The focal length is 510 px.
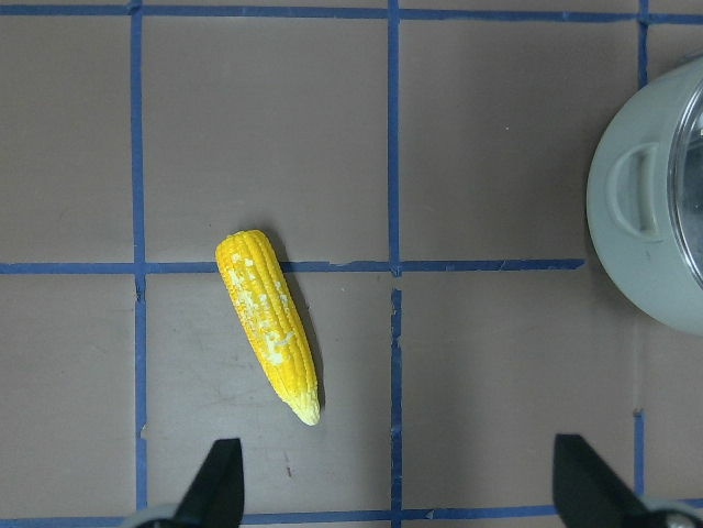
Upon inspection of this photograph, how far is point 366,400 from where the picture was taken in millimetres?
487

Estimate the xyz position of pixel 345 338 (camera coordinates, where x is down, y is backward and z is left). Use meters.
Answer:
(0.069, -0.486, 0.009)

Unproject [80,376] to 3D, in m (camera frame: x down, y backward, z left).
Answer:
(0.103, -0.474, 0.255)

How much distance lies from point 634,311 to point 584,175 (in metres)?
0.142

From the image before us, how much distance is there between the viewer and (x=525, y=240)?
492 millimetres

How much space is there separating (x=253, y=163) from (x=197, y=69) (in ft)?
0.331

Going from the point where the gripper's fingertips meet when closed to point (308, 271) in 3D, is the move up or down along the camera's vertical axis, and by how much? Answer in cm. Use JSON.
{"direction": "up", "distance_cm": 5.3}

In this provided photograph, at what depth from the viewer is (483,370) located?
0.492 metres

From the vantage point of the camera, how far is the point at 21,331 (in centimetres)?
47.1

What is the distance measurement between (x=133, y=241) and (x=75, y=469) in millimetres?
219

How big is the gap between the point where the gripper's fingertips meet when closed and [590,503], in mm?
58

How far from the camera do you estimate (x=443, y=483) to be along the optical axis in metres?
0.491

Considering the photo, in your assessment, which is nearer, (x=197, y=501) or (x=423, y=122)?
(x=197, y=501)

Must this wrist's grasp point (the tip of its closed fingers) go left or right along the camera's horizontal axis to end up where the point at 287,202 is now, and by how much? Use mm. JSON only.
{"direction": "left", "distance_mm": 76}

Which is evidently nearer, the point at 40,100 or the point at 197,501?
the point at 197,501

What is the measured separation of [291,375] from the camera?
445 millimetres

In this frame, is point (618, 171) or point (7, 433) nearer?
point (618, 171)

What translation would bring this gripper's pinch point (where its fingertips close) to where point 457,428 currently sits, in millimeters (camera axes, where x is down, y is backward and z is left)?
(99, -331, -87)

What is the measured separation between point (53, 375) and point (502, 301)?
0.429 metres

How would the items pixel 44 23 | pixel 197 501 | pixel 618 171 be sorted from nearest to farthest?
pixel 197 501
pixel 618 171
pixel 44 23

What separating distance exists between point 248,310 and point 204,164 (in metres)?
0.148

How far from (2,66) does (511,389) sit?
1.855 feet

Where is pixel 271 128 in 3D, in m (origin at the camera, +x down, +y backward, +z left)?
(-0.130, -0.480, 0.078)

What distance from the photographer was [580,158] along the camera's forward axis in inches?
19.46

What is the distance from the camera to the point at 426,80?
48.6 centimetres

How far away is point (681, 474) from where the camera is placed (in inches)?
19.74

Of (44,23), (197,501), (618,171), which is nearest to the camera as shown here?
(197,501)
